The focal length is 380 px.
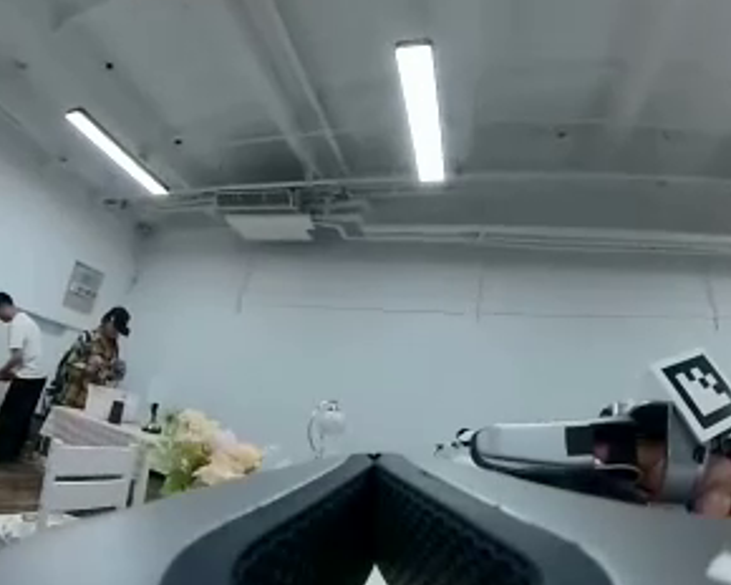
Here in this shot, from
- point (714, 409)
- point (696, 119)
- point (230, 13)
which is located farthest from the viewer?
point (696, 119)

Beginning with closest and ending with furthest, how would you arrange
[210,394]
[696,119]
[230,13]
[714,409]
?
[714,409] < [230,13] < [696,119] < [210,394]

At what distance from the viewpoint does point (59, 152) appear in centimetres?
340.4

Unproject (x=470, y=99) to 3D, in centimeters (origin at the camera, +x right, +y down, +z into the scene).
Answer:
(89.2, -164.8, 294.7)

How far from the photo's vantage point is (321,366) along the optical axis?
12.417ft

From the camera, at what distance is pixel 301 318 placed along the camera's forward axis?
4.023 meters

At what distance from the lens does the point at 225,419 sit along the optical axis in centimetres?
377.6

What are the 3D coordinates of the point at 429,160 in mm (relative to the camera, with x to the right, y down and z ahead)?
(447, -924, 2529)

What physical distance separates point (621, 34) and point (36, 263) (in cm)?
575.9

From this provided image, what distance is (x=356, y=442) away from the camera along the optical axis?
3.463m

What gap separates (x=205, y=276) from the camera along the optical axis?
4.481 meters

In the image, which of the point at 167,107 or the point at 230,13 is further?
the point at 167,107

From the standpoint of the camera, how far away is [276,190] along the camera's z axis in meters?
3.513

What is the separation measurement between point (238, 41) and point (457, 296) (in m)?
2.943

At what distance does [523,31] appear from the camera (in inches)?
90.26

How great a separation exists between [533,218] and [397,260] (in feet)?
4.965

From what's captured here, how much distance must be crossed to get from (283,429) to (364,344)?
1171 millimetres

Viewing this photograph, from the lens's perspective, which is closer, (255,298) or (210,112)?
(210,112)

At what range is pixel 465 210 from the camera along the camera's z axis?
389.6 cm

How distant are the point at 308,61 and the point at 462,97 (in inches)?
51.66

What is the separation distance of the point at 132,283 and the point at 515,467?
5559 mm

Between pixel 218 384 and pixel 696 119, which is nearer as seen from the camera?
pixel 696 119

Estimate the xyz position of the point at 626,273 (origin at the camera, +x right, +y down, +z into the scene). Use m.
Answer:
(2.682, -0.168, 3.441)
